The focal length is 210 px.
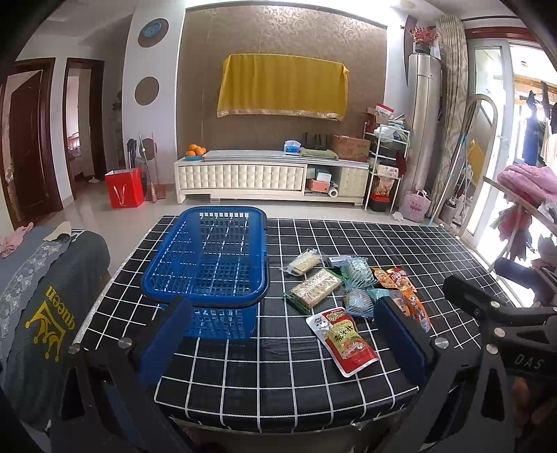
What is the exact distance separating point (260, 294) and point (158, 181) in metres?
2.243

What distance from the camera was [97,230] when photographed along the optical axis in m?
1.309

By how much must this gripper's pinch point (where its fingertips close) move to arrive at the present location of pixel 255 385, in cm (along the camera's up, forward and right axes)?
(-18.5, 12.0, -3.6)

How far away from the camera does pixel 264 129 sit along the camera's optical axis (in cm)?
184.6

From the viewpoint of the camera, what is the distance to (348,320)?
0.351 meters

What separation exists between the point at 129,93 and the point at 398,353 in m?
2.583

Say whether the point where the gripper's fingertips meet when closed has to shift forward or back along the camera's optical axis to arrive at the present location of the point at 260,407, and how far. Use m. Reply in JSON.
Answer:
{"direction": "forward", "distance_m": 0.089}

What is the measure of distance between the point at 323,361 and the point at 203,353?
19.2cm

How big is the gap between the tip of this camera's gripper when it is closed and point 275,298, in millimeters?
294

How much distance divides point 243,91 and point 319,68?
72.1 centimetres

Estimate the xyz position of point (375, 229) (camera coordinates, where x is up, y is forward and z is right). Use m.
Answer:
(0.014, 0.687, 0.324)

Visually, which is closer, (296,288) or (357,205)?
(296,288)

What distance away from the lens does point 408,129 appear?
5.283 feet

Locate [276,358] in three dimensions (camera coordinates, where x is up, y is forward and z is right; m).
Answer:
(-0.196, 0.296, -0.008)

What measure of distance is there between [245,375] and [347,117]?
2160mm

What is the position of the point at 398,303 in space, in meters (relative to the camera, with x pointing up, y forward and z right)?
(-0.135, 0.354, 0.228)

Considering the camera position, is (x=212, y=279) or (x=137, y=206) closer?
(x=212, y=279)

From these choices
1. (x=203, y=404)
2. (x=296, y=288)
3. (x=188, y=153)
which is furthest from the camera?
(x=188, y=153)

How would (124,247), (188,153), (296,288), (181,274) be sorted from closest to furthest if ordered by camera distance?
(181,274) < (296,288) < (124,247) < (188,153)

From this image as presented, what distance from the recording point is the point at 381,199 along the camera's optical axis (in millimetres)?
1841

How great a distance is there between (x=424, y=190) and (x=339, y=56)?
1.583m

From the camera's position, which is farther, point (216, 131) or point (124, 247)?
point (216, 131)

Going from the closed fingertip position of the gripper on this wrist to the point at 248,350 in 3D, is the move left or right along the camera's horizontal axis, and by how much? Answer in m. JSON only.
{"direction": "left", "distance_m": 0.052}

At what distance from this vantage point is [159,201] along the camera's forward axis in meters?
1.823

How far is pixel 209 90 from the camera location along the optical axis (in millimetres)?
1602

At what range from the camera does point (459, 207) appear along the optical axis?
194.4 cm

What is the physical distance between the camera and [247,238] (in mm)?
480
